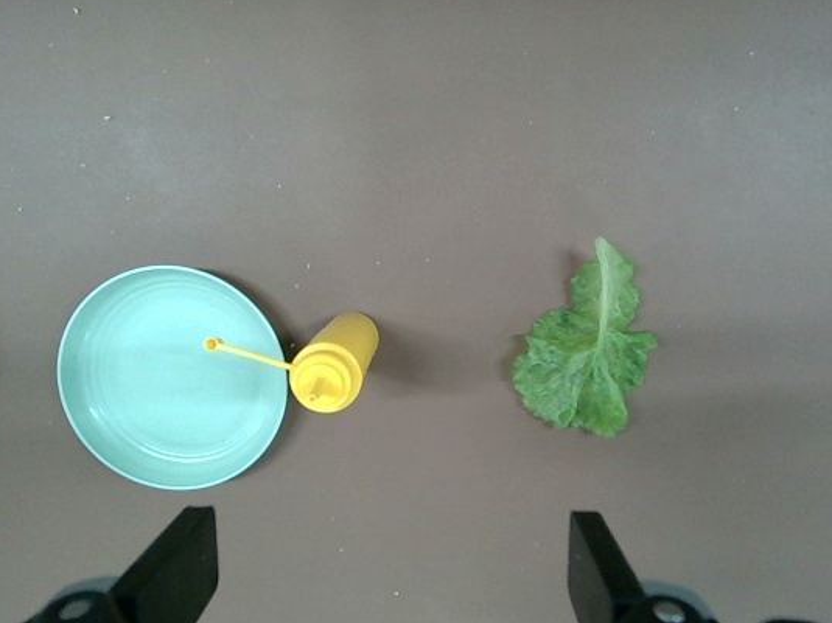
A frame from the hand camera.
1. Would a move to the left bring the gripper in line with the green lettuce leaf? True or false?
false
2. Sideways, where's the yellow squeeze bottle compared to the fingertips? Answer in cm. Roughly is fine. Say it as you would aloud.
left six centimetres
3. Along the tool's pointing axis, how far past the tip is the yellow squeeze bottle? Answer in cm. Roughly is fine. Say it as you would aloud.
twenty-two centimetres
4. How far is the green lettuce leaf in front of your fingers, counting only the direction they point? Answer in cm. Roughly is fine. Say it as you would aloud.
thirty-five centimetres
